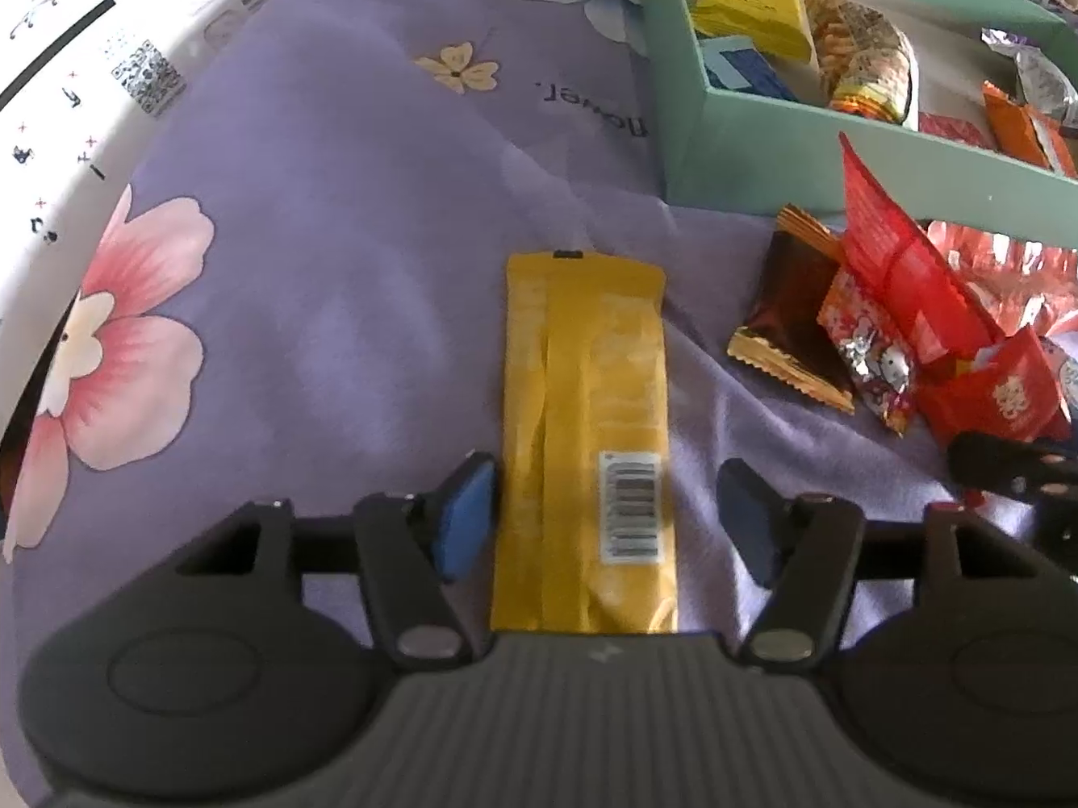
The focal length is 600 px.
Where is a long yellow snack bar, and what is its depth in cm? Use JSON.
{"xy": [587, 514], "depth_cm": 14.9}
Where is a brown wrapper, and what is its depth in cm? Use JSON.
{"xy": [783, 339], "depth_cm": 19.6}
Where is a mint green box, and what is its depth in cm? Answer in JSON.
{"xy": [752, 154], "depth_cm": 20.9}
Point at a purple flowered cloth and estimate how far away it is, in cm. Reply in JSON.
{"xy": [438, 102], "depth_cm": 23.6}
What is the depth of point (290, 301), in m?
0.19
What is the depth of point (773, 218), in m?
0.24
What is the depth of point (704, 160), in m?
0.21
